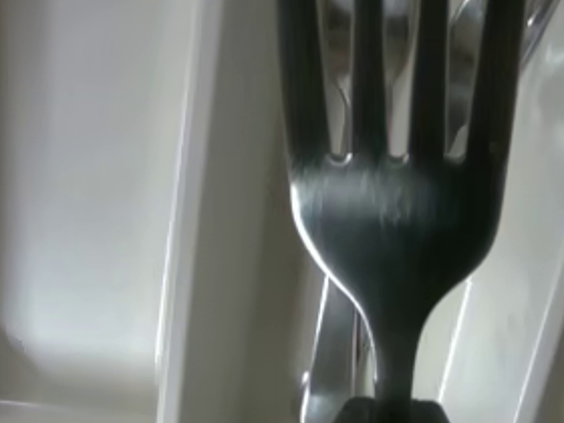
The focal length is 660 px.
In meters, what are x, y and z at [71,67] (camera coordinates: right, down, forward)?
(-0.066, -0.046, 0.219)

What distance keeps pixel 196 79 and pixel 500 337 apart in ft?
0.40

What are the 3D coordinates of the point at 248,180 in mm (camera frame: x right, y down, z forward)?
(-10, -10, 210)

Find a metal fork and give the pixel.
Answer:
(389, 214)

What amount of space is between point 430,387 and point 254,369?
0.07 meters

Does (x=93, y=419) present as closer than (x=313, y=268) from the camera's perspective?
No

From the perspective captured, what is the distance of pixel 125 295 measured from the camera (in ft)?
0.79

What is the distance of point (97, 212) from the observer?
9.18 inches

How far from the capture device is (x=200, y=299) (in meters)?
0.20

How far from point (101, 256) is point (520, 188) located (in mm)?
143

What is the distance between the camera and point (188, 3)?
20.8 cm

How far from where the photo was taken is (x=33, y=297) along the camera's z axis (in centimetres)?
24.6

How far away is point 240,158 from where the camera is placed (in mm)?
199

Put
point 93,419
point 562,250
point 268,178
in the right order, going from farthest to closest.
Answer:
point 93,419 > point 268,178 > point 562,250

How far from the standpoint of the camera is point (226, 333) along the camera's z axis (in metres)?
0.22

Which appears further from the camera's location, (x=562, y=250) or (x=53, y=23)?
(x=53, y=23)

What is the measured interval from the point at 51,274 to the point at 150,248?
3.6cm

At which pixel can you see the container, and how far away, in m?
(202, 133), 0.179 m

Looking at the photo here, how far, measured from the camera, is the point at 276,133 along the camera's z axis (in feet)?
0.71
